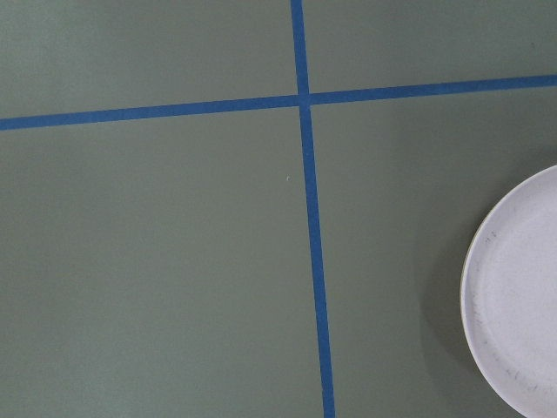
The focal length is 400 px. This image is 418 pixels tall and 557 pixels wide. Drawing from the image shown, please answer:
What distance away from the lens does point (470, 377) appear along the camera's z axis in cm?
35.9

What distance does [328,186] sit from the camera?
355mm

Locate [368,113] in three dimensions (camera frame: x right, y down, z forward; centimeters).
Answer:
(7.8, -8.5, 35.4)

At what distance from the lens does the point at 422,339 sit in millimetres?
358

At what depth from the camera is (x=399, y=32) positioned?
0.35 m

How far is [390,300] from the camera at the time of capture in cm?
35.7

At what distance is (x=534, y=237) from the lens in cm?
35.2

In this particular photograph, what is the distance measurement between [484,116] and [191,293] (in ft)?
0.98

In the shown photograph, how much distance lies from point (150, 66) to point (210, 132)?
0.253ft

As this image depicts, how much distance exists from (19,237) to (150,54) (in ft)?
0.65

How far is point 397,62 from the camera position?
1.158 ft

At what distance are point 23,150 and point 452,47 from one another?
1.266 ft

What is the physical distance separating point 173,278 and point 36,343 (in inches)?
5.30

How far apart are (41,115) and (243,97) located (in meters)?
0.18

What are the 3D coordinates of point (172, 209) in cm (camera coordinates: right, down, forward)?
(-9.3, -0.2, 35.5)

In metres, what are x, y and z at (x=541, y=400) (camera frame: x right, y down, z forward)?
(0.226, 0.163, 0.346)

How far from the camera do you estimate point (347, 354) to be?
35.7 centimetres

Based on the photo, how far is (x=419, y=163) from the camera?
355mm
